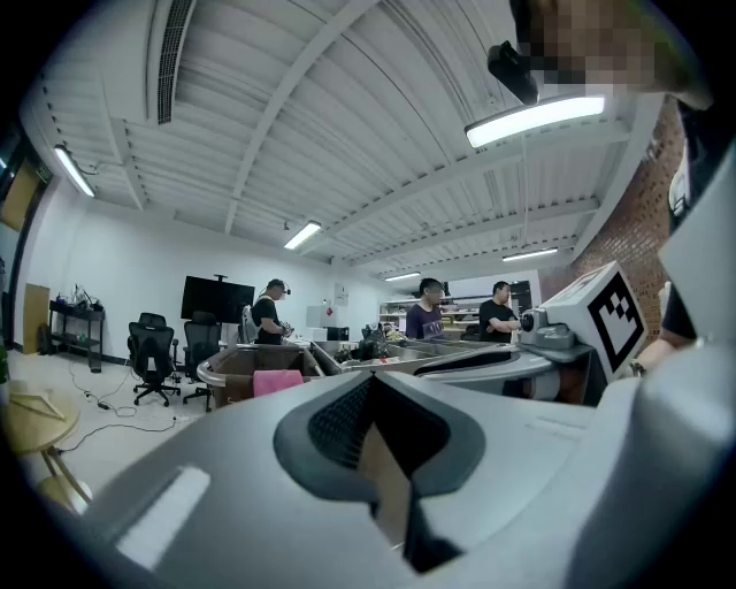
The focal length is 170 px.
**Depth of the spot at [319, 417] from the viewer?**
Approx. 2.4 inches.

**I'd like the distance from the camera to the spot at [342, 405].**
Approx. 2.9 inches.

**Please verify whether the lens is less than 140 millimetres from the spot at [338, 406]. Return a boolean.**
True

